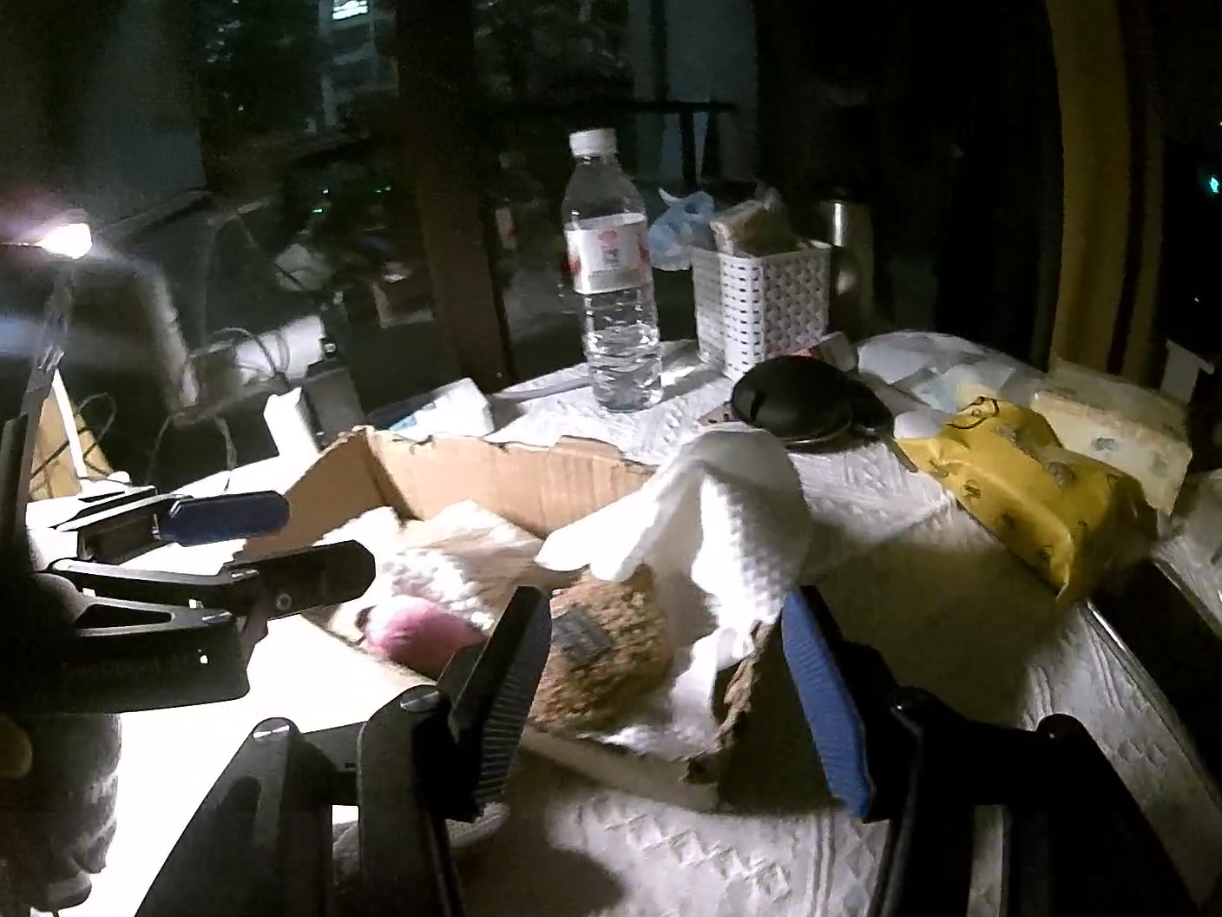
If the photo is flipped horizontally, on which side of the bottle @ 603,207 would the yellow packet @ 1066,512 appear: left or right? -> left
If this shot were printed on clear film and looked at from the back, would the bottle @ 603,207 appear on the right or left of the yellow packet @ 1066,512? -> right
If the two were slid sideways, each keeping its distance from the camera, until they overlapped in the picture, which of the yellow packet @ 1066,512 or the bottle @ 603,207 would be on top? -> the yellow packet
